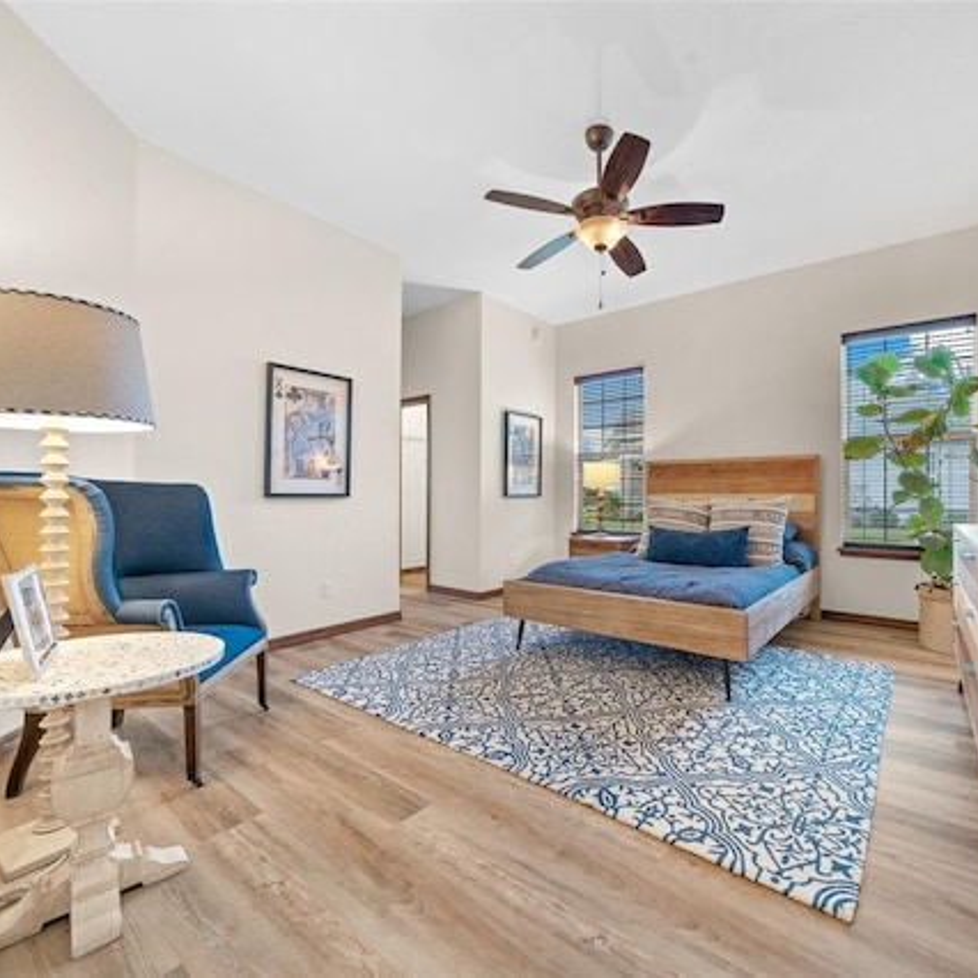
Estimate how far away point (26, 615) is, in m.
1.290
